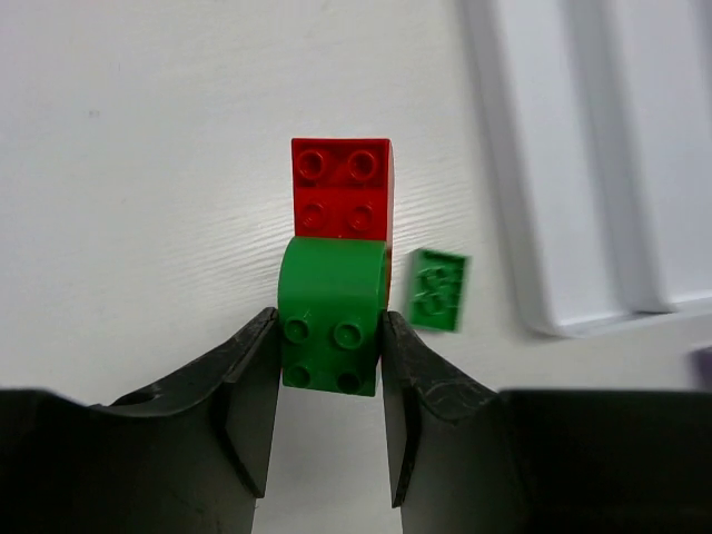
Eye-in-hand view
Checking the spot at (444, 203) against the green curved brick at (332, 317), the one with less depth is the green curved brick at (332, 317).
The camera is separated from the spot at (266, 156) by 27.4 cm.
The spot at (264, 72) is farther from the camera than the red brick at (340, 187) by 13.7 cm.
From the lens, the spot at (177, 77) is about 27.0 cm away.
The range from the camera to the spot at (323, 487) is 26.7 cm.
distance from the red brick at (340, 187) to the green curved brick at (332, 317) is roughly 4.1 cm
